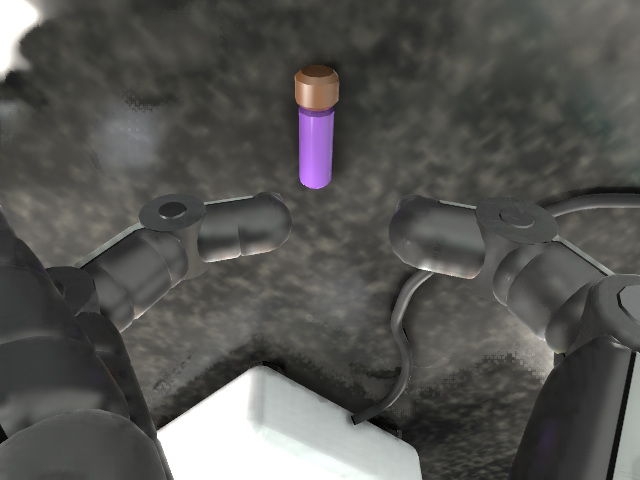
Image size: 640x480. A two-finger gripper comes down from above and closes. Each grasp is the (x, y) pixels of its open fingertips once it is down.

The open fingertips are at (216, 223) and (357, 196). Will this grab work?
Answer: No

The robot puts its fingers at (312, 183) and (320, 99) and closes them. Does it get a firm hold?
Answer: No

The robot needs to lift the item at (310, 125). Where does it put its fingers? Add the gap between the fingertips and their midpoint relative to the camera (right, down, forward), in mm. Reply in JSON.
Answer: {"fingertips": [[270, 126], [361, 126]], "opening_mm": 35, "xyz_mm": [-2, -44, 171]}

